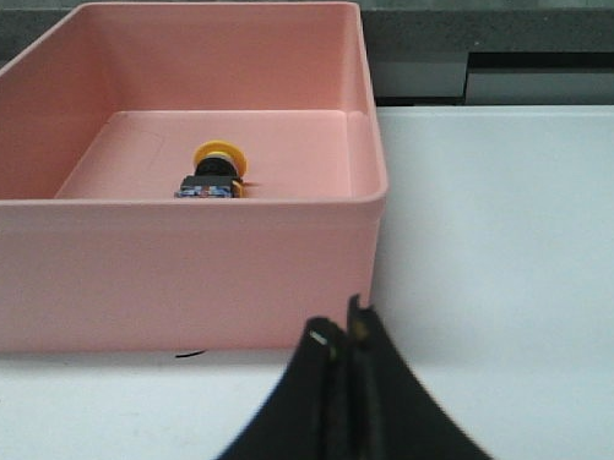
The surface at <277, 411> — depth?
I'd say 82 millimetres.
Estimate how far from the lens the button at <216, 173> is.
It's roughly 425 millimetres from the lens.
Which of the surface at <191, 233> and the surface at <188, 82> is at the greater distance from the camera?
The more distant is the surface at <188, 82>.
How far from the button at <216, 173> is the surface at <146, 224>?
Straight line: 155 millimetres.
